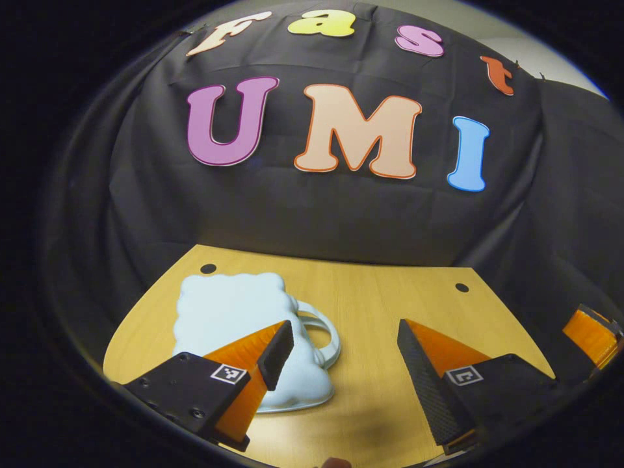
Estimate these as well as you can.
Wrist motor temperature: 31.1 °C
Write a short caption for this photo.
Open gripper over a table with a pale blue handled item
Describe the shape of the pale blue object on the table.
It is roughly rectangular with scalloped edges and looped handles on one side.
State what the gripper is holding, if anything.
nothing; the jaws are open
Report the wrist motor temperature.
31.1 °C
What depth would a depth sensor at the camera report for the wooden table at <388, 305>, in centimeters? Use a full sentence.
The wooden table at <388, 305> lies at roughly 53.7 centimetres from the camera.
